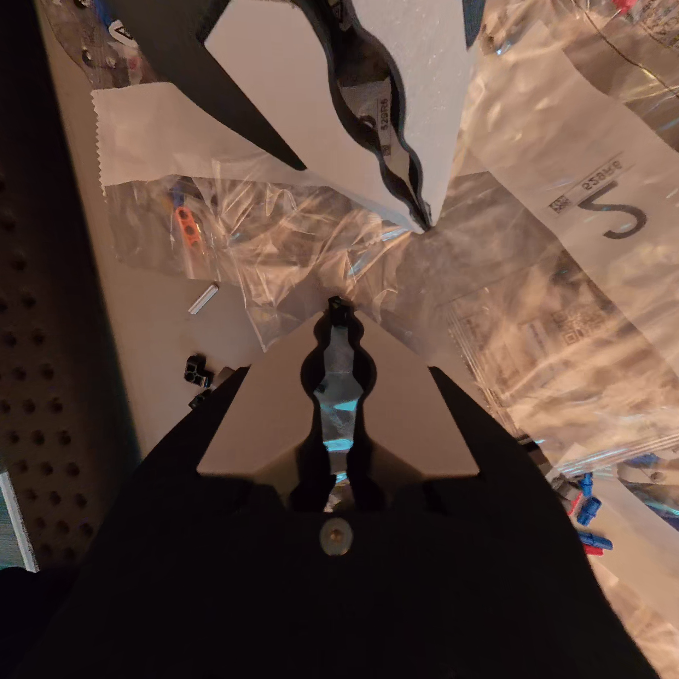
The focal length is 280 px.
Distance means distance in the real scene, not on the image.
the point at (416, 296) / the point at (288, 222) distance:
0.078 m
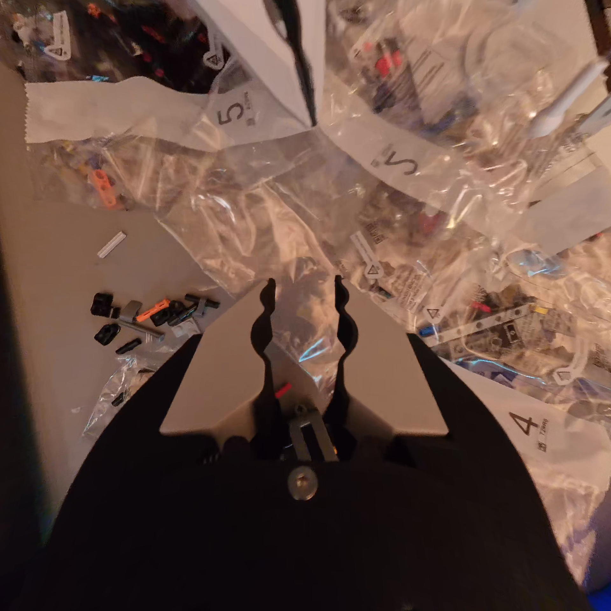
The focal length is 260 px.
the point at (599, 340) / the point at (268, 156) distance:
0.277 m
